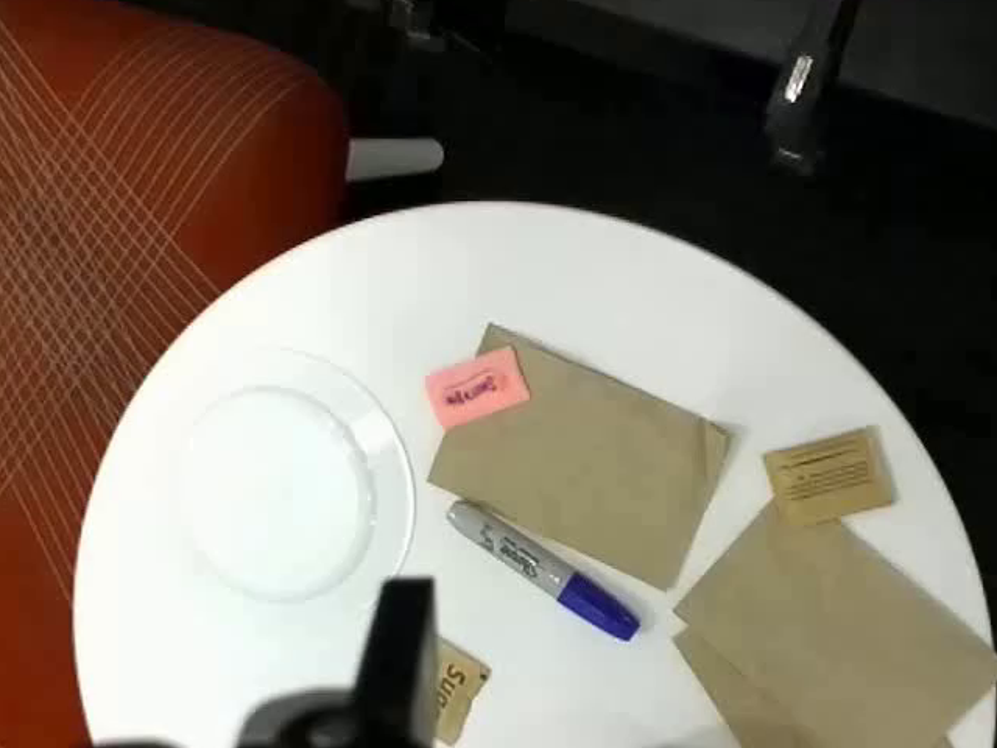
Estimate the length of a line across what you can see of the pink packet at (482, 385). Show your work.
True size ≈ 5.8 cm
Edges: (432, 404), (520, 372)
Size in the image = sqrt((520 - 432)^2 + (404 - 372)^2) = 94 px
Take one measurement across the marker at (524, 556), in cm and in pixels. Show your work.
True size ≈ 13.5 cm
Edges: (452, 507), (634, 632)
Size in the image = sqrt((634 - 452)^2 + (632 - 507)^2) = 221 px
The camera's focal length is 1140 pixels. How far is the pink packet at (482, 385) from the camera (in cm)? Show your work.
Depth = focal length * true size / size in the image = 1140 * 5.8 / 94 = 70.3 cm
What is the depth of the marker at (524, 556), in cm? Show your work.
Depth = focal length * true size / size in the image = 1140 * 13.5 / 221 = 69.6 cm
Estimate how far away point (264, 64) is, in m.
1.03
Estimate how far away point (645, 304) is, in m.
0.66
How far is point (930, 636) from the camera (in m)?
0.67
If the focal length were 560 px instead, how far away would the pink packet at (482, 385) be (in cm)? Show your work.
Depth = focal length * true size / size in the image = 560 * 5.8 / 94 = 34.6 cm
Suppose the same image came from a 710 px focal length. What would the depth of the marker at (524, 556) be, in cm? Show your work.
Depth = focal length * true size / size in the image = 710 * 13.5 / 221 = 43.4 cm
